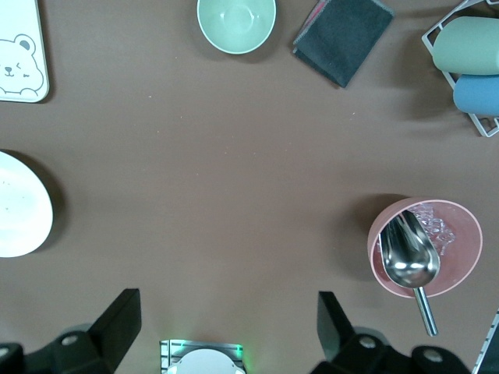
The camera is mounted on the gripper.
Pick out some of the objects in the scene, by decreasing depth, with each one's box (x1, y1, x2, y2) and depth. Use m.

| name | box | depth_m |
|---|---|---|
| white round plate | [0, 152, 53, 257] | 0.595 |
| pink cup | [367, 198, 483, 298] | 0.565 |
| silver metal spoon | [380, 210, 440, 336] | 0.560 |
| white bear tray | [0, 0, 49, 103] | 0.532 |
| mint green bowl | [197, 0, 277, 55] | 0.503 |
| dark green cloth | [293, 0, 394, 88] | 0.502 |
| blue cup | [453, 75, 499, 117] | 0.457 |

